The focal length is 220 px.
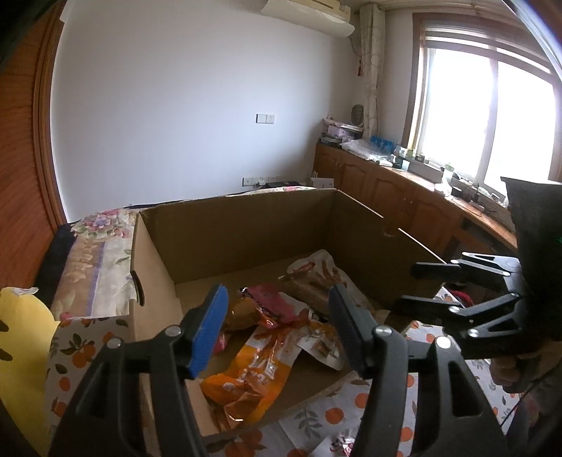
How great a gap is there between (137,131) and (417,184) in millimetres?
2113

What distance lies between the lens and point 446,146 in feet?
4.32

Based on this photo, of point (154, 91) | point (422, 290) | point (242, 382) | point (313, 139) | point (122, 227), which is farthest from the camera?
point (313, 139)

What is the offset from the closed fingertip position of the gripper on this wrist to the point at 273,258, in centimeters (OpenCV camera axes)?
(-0.9, 0.7, 22.7)

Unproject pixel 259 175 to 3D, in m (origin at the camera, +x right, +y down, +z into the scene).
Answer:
(-0.187, -0.559, 2.030)

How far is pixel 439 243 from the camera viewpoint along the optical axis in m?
1.11

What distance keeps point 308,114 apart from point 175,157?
1310mm

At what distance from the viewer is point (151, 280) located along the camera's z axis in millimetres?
178

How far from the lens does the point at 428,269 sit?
173 millimetres

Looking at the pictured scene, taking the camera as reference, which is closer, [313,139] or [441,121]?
[441,121]

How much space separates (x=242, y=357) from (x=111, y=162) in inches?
74.24

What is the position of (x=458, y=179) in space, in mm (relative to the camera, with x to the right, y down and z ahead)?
(1351, -405, 1171)

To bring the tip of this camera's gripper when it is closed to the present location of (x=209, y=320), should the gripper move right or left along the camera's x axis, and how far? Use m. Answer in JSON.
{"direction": "left", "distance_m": 0.030}

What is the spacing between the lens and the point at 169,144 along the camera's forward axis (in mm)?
1498

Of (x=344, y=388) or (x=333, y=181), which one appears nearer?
(x=344, y=388)

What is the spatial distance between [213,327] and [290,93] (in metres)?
2.08

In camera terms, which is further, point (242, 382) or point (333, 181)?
point (333, 181)

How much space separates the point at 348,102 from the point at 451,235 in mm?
1746

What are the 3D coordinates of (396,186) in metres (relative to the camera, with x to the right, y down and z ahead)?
(0.843, -0.338, 1.363)

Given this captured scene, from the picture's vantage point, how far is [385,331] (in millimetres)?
71

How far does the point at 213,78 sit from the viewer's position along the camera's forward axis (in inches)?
53.15

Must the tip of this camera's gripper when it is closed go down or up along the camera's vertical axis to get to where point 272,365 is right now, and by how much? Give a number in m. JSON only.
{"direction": "down", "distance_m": 0.100}

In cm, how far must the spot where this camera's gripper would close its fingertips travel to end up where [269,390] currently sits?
11.7

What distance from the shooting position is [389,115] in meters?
1.61

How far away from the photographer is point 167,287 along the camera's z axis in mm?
234

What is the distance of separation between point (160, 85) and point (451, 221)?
226.6cm

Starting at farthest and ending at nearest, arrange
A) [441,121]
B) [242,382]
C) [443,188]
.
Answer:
[441,121]
[443,188]
[242,382]
